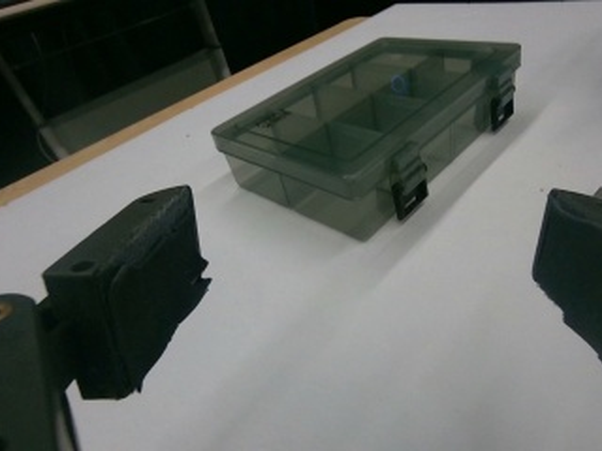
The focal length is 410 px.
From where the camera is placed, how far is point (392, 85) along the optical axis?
30.1 centimetres

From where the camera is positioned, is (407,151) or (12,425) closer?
(12,425)

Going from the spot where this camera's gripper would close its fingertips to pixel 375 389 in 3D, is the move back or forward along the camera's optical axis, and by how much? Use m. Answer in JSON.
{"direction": "forward", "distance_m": 0.054}

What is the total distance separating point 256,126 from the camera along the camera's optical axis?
0.947 feet

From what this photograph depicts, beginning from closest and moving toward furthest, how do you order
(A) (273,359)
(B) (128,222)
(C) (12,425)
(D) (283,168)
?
(C) (12,425) < (B) (128,222) < (A) (273,359) < (D) (283,168)

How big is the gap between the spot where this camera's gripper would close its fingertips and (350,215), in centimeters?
11.4

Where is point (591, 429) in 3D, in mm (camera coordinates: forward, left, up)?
(132, -101, -71)

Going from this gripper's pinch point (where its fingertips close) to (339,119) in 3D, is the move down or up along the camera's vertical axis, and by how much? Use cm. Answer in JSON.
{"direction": "up", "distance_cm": 7.4}

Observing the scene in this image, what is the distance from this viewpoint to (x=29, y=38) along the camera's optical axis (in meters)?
1.60

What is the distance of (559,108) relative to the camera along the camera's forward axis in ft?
0.97

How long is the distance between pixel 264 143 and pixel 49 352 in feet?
0.67

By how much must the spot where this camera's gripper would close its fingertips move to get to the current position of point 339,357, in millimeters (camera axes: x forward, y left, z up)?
(69, 3, -57)

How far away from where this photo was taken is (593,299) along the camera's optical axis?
0.07 meters

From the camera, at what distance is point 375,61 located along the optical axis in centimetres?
36.0

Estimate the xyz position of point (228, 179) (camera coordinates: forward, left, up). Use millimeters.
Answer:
(327, 56, 36)

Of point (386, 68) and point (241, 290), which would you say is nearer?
point (241, 290)

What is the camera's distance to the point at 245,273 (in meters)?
0.24

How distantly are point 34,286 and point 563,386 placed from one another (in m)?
0.30

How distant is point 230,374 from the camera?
18.8 cm

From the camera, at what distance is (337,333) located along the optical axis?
19.0 centimetres

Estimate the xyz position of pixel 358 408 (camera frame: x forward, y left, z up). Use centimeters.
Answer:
(16.0, -2.3, -7.3)

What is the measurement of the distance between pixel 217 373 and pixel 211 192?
161 millimetres

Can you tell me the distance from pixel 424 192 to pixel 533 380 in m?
0.12

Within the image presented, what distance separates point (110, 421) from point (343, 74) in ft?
0.97

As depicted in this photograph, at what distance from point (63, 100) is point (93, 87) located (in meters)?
0.14

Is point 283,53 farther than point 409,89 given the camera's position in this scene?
Yes

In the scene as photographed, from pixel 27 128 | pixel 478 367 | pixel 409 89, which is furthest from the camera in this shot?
pixel 27 128
